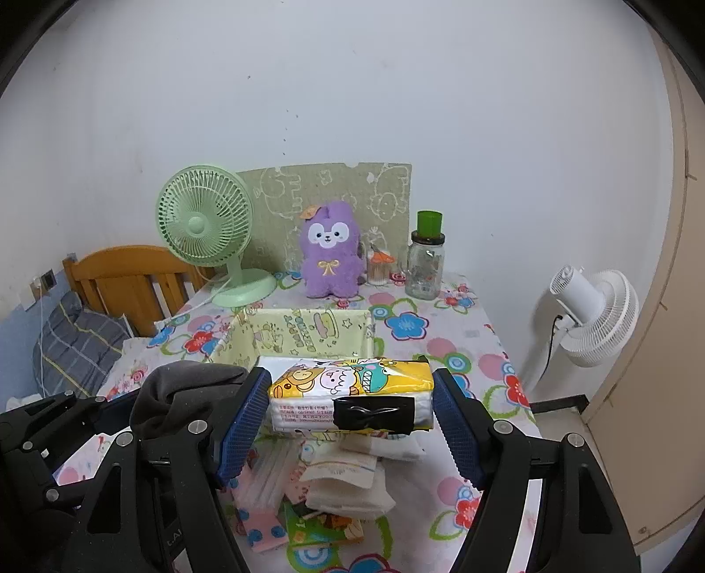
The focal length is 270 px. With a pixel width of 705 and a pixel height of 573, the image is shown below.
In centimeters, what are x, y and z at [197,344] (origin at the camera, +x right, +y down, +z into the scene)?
(-30.0, 8.4, 46.6)

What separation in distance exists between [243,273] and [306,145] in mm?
367

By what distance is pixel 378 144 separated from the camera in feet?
1.802

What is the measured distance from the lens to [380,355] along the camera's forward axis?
17.34 inches

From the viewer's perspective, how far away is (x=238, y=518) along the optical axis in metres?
0.207

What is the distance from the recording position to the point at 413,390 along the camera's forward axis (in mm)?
103

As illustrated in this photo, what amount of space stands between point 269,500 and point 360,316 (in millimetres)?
266

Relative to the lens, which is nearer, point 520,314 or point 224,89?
point 224,89

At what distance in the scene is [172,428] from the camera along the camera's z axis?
0.317 ft

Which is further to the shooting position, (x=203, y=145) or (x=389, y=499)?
(x=203, y=145)

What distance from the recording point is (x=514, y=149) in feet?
1.659

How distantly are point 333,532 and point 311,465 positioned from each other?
7.6cm

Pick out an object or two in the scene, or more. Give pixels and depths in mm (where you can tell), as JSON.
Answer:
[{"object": "white floor fan", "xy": [586, 318]}, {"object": "yellow cartoon tissue pack", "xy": [350, 395], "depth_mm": 106}]

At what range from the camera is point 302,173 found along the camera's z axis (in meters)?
0.599

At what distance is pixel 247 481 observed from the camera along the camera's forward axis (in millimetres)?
237

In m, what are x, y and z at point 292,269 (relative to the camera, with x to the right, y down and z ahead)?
(-0.160, -0.090, 0.733)

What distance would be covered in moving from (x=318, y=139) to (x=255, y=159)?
167 mm

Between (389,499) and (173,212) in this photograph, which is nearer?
(389,499)
